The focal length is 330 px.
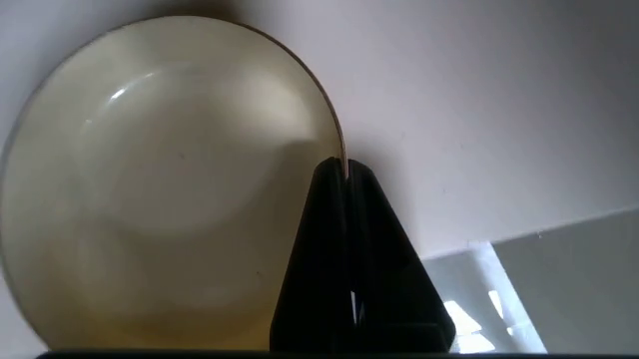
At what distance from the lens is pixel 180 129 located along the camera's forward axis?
0.156 m

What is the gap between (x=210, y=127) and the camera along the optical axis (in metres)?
0.156

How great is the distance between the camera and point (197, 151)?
157 mm

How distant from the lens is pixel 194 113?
0.155m
